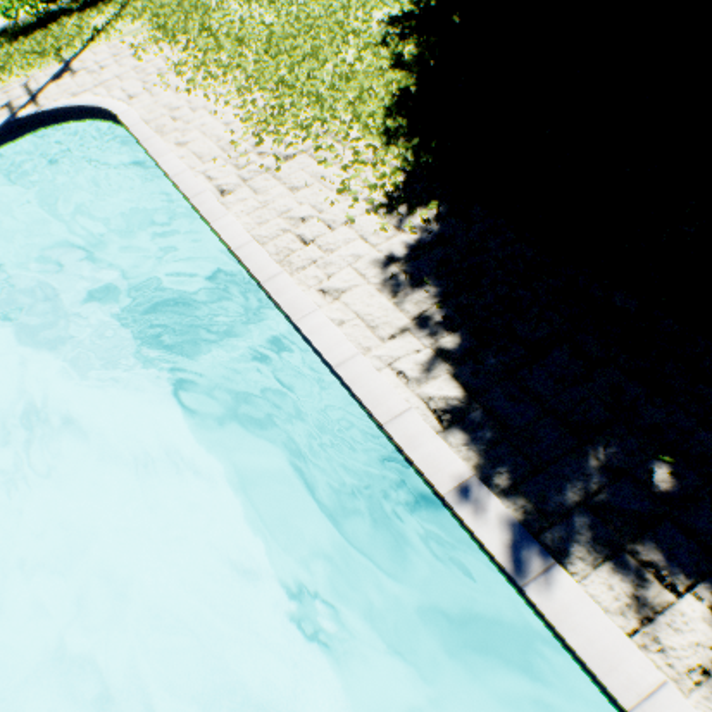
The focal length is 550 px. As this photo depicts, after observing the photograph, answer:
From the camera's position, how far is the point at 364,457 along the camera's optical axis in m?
6.74

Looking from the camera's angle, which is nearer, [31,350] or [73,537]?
[73,537]

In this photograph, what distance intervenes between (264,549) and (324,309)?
3185 mm

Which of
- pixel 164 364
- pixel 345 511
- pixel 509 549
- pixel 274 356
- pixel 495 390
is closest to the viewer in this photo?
pixel 509 549

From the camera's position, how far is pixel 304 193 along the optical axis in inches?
297

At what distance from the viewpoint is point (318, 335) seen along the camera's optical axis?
5.68 metres

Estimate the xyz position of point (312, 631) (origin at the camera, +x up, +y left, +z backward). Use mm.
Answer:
(-3080, 497, -6078)

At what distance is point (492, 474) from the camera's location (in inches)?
174

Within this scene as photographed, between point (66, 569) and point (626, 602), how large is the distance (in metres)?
6.78

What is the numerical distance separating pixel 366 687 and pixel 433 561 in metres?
1.49

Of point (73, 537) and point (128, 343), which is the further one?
point (128, 343)

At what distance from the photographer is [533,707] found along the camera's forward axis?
5.29 meters

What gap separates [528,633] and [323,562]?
278 cm

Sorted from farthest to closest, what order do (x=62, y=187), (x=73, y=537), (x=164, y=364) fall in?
1. (x=62, y=187)
2. (x=164, y=364)
3. (x=73, y=537)

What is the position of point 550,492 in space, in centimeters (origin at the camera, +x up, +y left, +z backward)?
(-103, -144, -426)

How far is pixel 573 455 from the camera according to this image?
443 cm

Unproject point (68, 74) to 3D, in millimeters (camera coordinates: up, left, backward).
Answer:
(6718, 6922, -12777)

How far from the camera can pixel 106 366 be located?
995 cm

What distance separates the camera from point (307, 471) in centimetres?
754

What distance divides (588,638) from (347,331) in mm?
3321

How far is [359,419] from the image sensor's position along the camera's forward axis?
585cm

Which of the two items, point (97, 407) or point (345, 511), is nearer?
point (345, 511)

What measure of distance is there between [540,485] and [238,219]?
5156 mm
